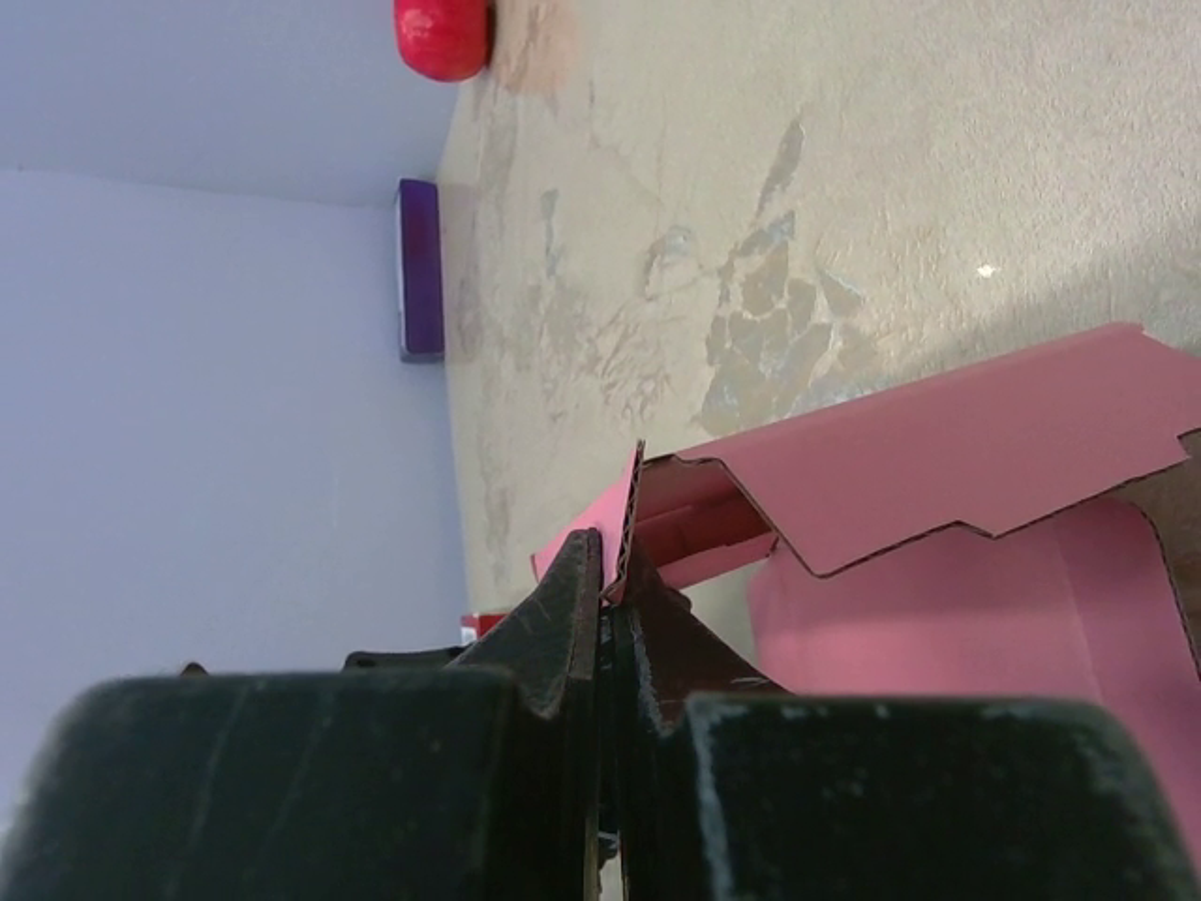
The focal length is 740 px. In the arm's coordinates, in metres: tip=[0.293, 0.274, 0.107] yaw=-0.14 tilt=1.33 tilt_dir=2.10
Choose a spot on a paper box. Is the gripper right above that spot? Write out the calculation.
Paper box: at (972, 558)
Going straight down, the gripper lands at: (948, 532)
Gap right in the image ≈ 0.007 m
Gap up in the image ≈ -0.006 m
Image right, in the arm's axes = (cos(yaw), sin(yaw)) = (cos(-0.14), sin(-0.14)) = (0.990, -0.140)
Image up, in the arm's axes = (-sin(yaw), cos(yaw)) = (0.140, 0.990)
Move = gap right × image right + gap up × image up = 0.007 × (0.990, -0.140) + (-0.006) × (0.140, 0.990) = (0.006, -0.007) m
New position = tip + move = (0.293, 0.274) + (0.006, -0.007) = (0.299, 0.267) m
Distance to move = √(0.006² + (-0.007)²) = 0.009 m
Lined up (within 0.02 m)? 0.009 < 0.02, so yes
